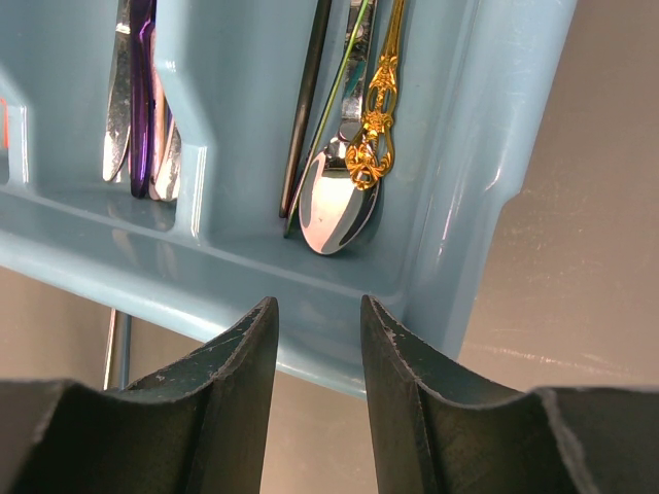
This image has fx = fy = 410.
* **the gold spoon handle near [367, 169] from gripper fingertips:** 3 inches
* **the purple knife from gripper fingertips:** 7 inches
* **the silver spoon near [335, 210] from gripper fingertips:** 3 inches
